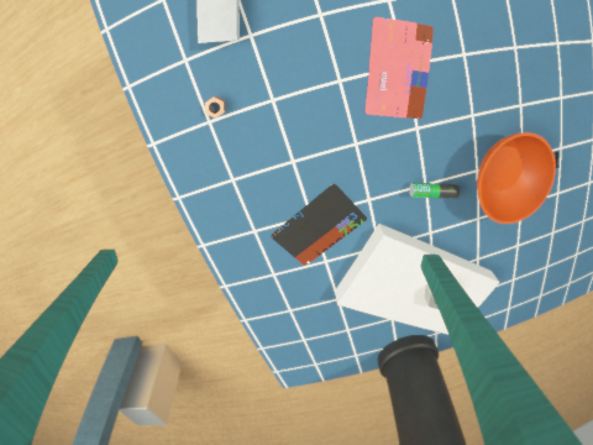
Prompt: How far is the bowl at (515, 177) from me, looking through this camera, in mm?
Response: around 309 mm

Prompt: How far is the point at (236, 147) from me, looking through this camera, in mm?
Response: around 296 mm

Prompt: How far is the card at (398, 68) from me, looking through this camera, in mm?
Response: around 260 mm

